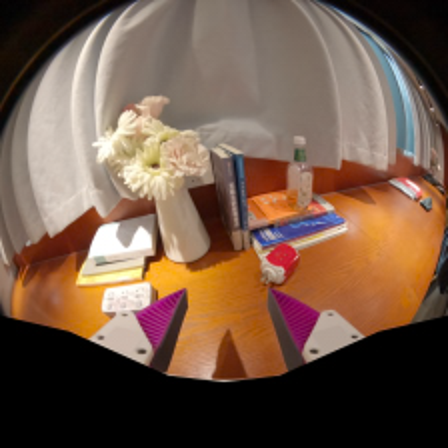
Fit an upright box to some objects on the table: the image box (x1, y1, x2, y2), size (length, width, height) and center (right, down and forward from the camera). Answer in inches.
- red and white object: [260, 244, 300, 284]; [3.1, 2.2, 2.2]; [4.6, 3.6, 13.5] in

